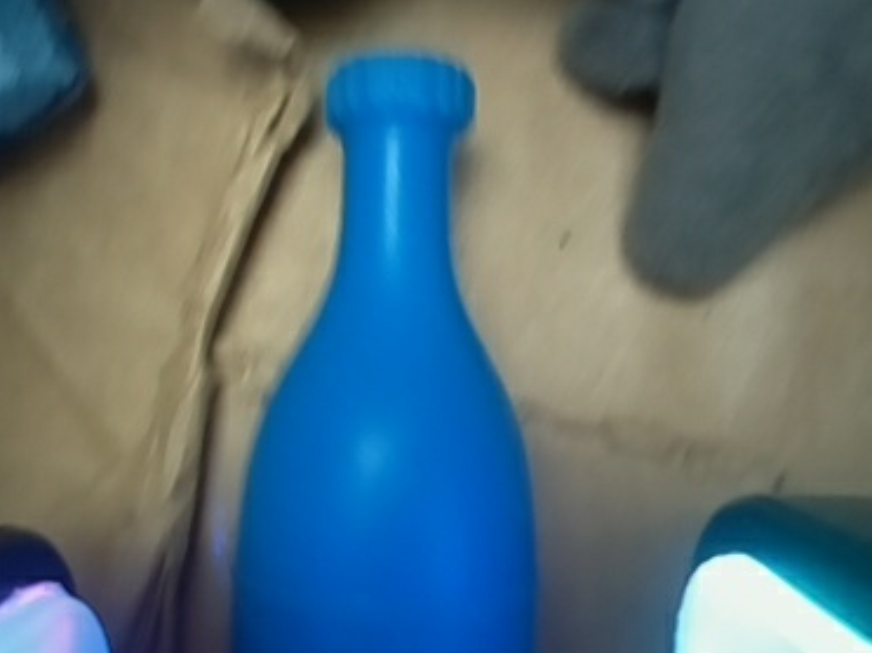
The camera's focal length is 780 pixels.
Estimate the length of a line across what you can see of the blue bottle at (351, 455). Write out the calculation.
True size ≈ 2.7 cm
Edge pixels: (254, 453), (524, 461)
Apparent size = sqrt((524 - 254)^2 + (461 - 453)^2) = 270 px
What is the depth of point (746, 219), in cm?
8.9
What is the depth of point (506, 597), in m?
0.074
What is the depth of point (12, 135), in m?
0.104
